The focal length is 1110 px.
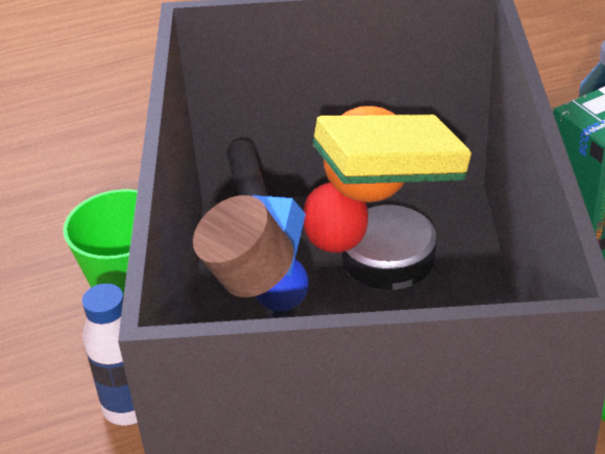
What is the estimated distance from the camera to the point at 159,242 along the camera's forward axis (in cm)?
78.4

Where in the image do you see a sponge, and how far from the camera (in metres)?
[390,148], 0.830 metres

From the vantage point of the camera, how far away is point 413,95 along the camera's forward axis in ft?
3.359

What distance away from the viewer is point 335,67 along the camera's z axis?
1.001m

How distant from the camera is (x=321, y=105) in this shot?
3.374 feet

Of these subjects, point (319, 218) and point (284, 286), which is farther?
point (319, 218)

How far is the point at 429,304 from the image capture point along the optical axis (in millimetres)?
976

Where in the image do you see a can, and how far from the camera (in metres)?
(392, 249), 0.980 metres

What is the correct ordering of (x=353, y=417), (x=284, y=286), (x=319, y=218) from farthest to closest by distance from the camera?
(x=319, y=218) → (x=284, y=286) → (x=353, y=417)

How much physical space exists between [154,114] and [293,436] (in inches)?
10.60

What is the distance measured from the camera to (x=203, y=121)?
3.399 feet

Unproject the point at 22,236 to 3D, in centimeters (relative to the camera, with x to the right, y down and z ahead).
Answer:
(-27.0, 0.9, 108.1)

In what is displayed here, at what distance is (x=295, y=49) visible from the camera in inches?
38.90

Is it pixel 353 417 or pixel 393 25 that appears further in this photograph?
pixel 393 25

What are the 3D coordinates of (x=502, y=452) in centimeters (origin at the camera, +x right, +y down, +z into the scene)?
(13.4, 15.1, 74.6)

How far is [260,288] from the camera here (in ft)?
2.518

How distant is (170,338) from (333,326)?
0.318 ft

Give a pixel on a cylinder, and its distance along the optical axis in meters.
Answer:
(243, 246), 0.745 meters

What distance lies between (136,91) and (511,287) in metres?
0.511

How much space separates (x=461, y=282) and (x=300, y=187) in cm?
19.5

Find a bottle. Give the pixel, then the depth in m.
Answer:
(107, 352), 0.842 m
